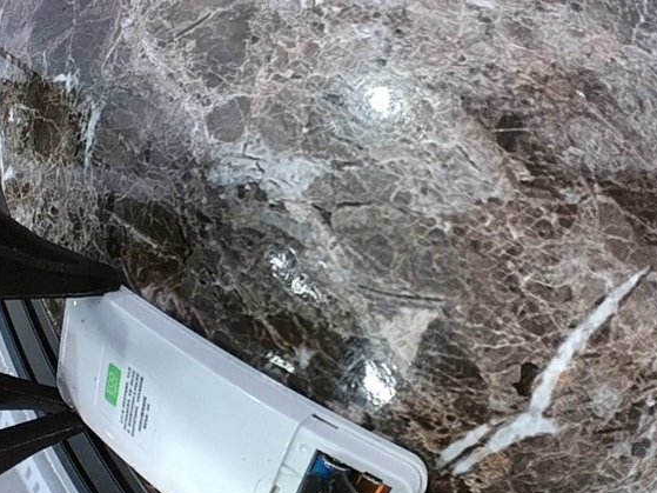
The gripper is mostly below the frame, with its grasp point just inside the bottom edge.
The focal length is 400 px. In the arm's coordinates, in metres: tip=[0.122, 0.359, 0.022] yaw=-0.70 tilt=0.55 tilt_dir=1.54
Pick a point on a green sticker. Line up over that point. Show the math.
Green sticker: at (114, 373)
Where the gripper would land: (344, 463)
Error right in the image ≈ -0.074 m
Error up in the image ≈ 0.023 m
Image right, in the arm's axes = (cos(yaw), sin(yaw)) = (cos(-0.70), sin(-0.70)) = (0.765, -0.644)
Image up, in the arm's axes = (-sin(yaw), cos(yaw)) = (0.644, 0.765)
Move = error right × image right + error up × image up = -0.074 × (0.765, -0.644) + 0.023 × (0.644, 0.765) = (-0.042, 0.065) m
Target = tip + move = (0.122, 0.359) + (-0.042, 0.065) = (0.080, 0.424) m
Length of the move = √((-0.042)² + 0.065²) = 0.077 m
Lined up already (within 0.02 m)? 0.077 ≥ 0.02, so no
